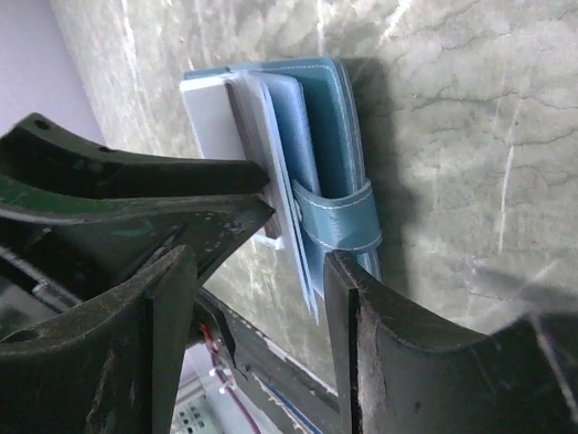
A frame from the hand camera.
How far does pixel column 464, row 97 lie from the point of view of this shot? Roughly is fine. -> about 11 centimetres
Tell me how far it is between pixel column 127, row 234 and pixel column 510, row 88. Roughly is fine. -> about 14 centimetres
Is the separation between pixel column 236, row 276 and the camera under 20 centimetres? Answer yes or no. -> no
